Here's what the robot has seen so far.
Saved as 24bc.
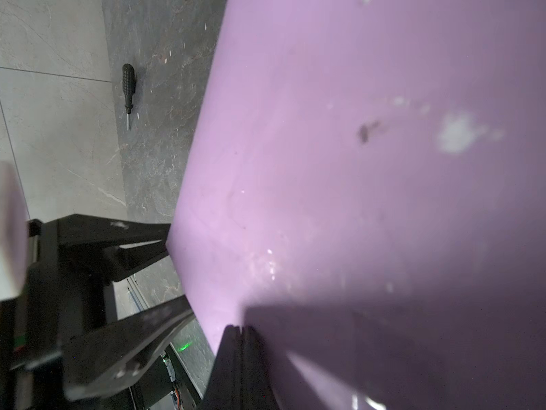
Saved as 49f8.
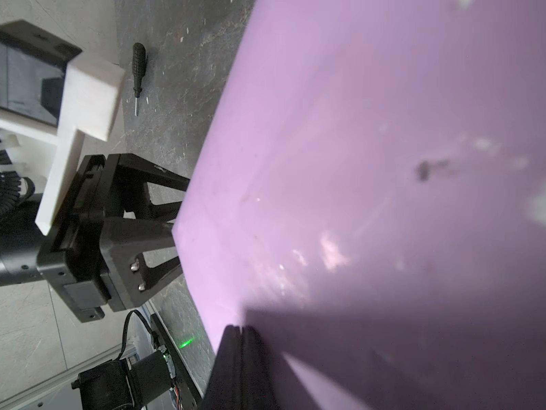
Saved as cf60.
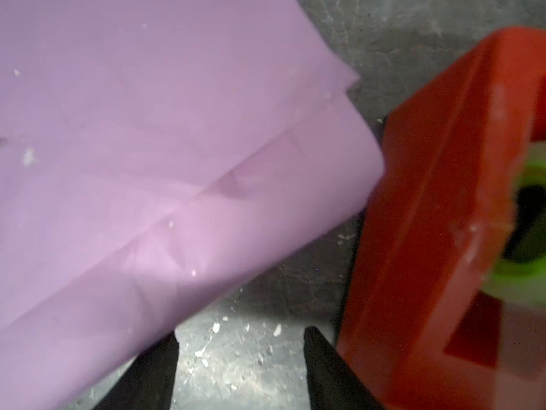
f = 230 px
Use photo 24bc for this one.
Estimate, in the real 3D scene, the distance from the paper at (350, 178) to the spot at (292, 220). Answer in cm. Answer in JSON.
{"result_cm": 1.9}
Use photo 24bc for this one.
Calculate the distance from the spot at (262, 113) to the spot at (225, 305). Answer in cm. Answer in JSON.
{"result_cm": 7.5}
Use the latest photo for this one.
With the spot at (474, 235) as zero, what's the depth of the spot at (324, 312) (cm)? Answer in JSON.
{"result_cm": 6.0}
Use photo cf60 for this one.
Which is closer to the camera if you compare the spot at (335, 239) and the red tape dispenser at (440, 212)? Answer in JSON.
{"result": "red tape dispenser at (440, 212)"}
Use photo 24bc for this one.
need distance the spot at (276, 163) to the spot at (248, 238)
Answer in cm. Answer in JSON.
{"result_cm": 2.8}
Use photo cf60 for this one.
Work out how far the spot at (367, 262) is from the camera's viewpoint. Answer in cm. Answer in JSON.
{"result_cm": 12.4}
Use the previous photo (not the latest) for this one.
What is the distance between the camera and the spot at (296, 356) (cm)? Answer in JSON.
{"result_cm": 7.4}
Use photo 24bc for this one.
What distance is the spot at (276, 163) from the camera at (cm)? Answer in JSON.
{"result_cm": 6.3}
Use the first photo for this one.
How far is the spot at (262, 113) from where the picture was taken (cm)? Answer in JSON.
{"result_cm": 6.3}
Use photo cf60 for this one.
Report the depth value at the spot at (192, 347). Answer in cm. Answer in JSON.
{"result_cm": 13.3}
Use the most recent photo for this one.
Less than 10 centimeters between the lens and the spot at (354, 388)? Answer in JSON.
{"result": true}
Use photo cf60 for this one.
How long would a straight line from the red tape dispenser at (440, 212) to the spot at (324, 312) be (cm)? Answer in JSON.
{"result_cm": 8.1}
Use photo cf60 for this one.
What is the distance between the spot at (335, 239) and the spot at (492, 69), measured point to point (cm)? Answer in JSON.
{"result_cm": 9.0}
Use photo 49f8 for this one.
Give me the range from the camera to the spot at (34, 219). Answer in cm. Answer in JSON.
{"result_cm": 11.9}
